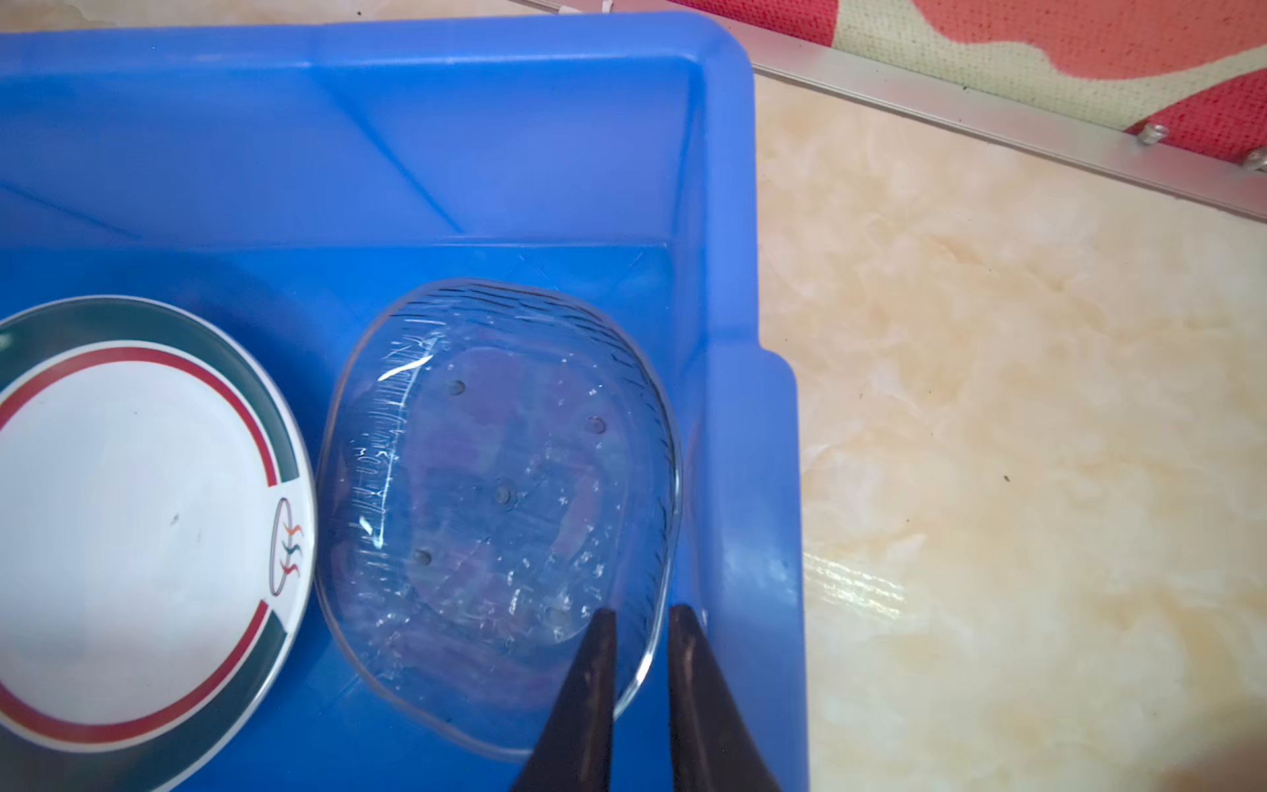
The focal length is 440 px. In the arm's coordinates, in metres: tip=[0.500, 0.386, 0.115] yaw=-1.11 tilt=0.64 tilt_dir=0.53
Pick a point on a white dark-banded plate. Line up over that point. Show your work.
White dark-banded plate: at (156, 476)
Where the gripper would land: (648, 548)
Error right in the image ≈ -0.199 m
Error up in the image ≈ 0.029 m
Image right, in the arm's axes = (cos(yaw), sin(yaw)) = (cos(-1.11), sin(-1.11)) = (0.445, -0.896)
Image up, in the arm's axes = (-sin(yaw), cos(yaw)) = (0.896, 0.445)
Move = error right · image right + error up · image up = -0.199 · (0.445, -0.896) + 0.029 · (0.896, 0.445) = (-0.063, 0.191) m
Target = tip + move = (0.500, 0.386) + (-0.063, 0.191) = (0.437, 0.577) m
Length of the move = √((-0.063)² + 0.191²) = 0.201 m
Lined up before moving (within 0.02 m)? 0.201 ≥ 0.02, so no
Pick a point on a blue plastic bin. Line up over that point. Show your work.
Blue plastic bin: at (261, 177)
Where the gripper would land: (648, 548)
Error right in the image ≈ -0.126 m
Error up in the image ≈ 0.122 m
Image right, in the arm's axes = (cos(yaw), sin(yaw)) = (cos(-1.11), sin(-1.11)) = (0.445, -0.896)
Image up, in the arm's axes = (-sin(yaw), cos(yaw)) = (0.896, 0.445)
Move = error right · image right + error up · image up = -0.126 · (0.445, -0.896) + 0.122 · (0.896, 0.445) = (0.053, 0.167) m
Target = tip + move = (0.500, 0.386) + (0.053, 0.167) = (0.553, 0.553) m
Length of the move = √(0.053² + 0.167²) = 0.175 m
Lined up before moving (within 0.02 m)? 0.175 ≥ 0.02, so no
